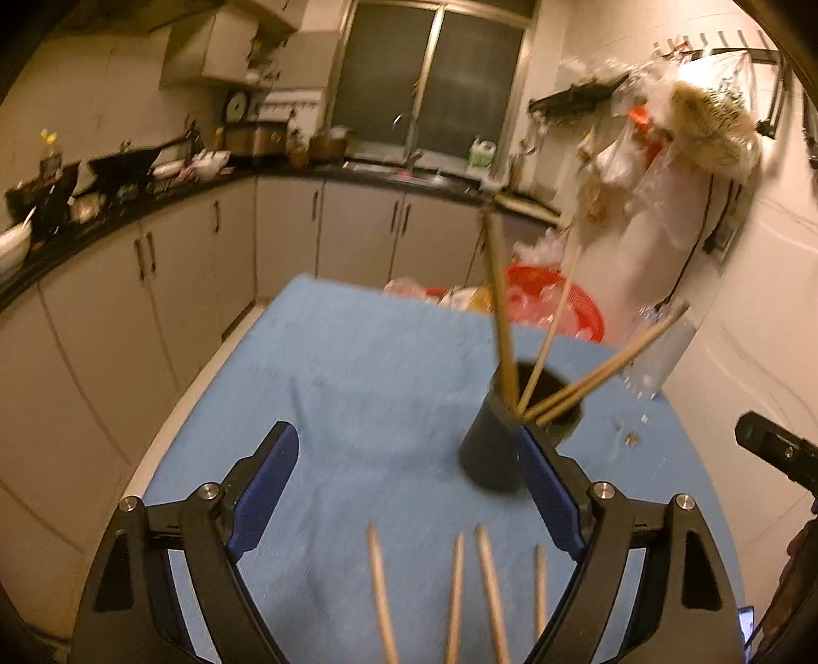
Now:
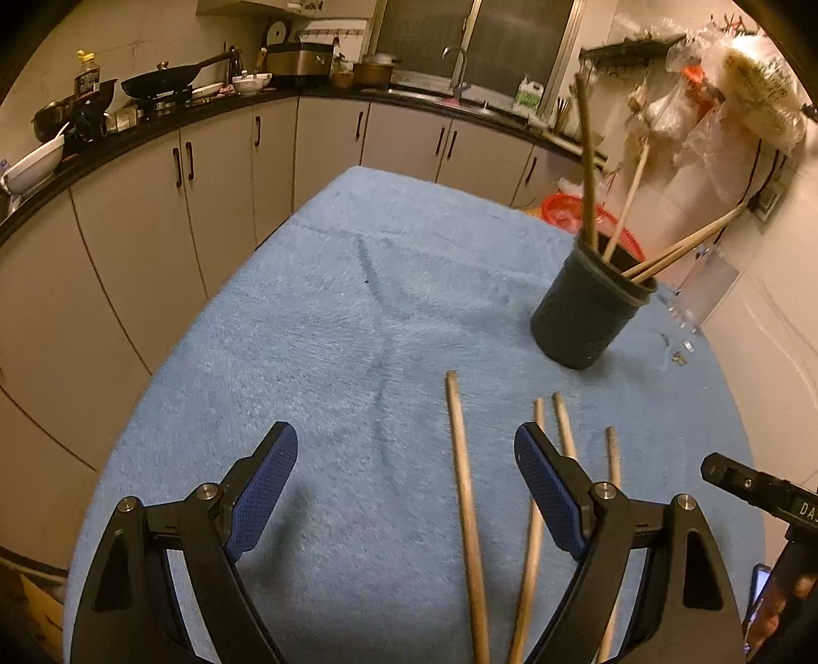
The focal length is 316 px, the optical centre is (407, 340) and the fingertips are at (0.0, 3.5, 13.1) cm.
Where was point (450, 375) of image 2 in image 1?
[370, 527]
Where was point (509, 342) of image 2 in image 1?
[434, 480]
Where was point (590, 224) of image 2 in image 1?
[504, 366]
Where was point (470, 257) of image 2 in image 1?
[402, 386]
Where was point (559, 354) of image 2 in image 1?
[484, 484]
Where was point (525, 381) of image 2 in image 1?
[447, 517]
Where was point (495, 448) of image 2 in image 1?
[416, 584]
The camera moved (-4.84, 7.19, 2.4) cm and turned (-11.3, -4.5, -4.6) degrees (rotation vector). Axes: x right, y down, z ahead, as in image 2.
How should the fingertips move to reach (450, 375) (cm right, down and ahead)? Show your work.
Same point in image 1: (370, 527)
Lens distortion: too large to triangulate
Estimated depth ≈ 21.2 cm
Right of the camera = (x − centre x) × depth ÷ focal length = (450 − 407) × 21.2 ÷ 316 = 2.9 cm
Down from the camera = (y − centre y) × depth ÷ focal length = (375 − 340) × 21.2 ÷ 316 = 2.3 cm
Offset = (right, down, depth) − fingertips = (2.9, 2.3, 21.2) − (0.0, 3.5, 13.1) = (2.9, -1.2, 8.1) cm
Between the fingers? no
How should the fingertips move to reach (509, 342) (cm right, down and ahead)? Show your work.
Same point in image 1: (434, 480)
Lens distortion: too large to triangulate
Estimated depth ≈ 25.4 cm
Right of the camera ≈ 8.6 cm
Down from the camera ≈ 0.2 cm
Offset = (right, down, depth) − fingertips = (8.6, 0.2, 25.4) − (0.0, 3.5, 13.1) = (8.6, -3.3, 12.3) cm
Between the fingers? no
